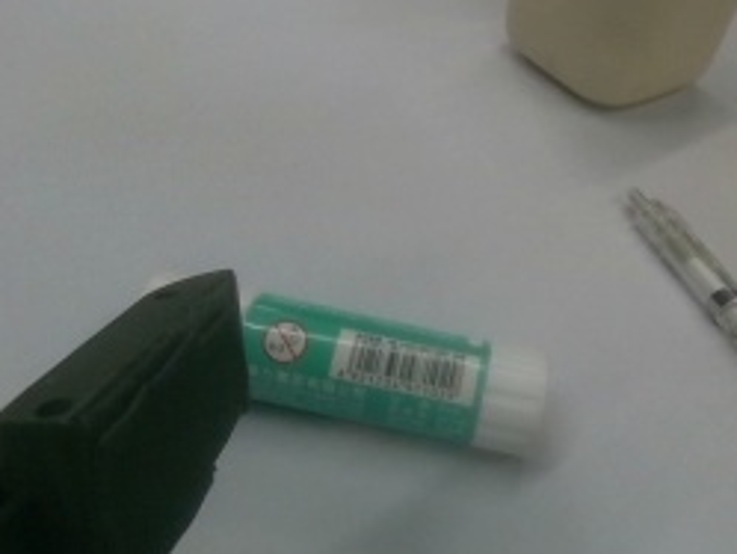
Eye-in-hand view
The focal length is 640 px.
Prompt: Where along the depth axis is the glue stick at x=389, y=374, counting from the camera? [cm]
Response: 14.6 cm.

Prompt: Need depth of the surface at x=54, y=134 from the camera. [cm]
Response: 24.2 cm.

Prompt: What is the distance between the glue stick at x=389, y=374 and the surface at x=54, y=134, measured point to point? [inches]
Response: 6.5 in.

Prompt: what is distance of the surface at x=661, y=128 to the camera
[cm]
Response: 26.4 cm.

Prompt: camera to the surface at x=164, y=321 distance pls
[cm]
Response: 8.0 cm.

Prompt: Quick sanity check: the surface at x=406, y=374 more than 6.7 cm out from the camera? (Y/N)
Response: Y.

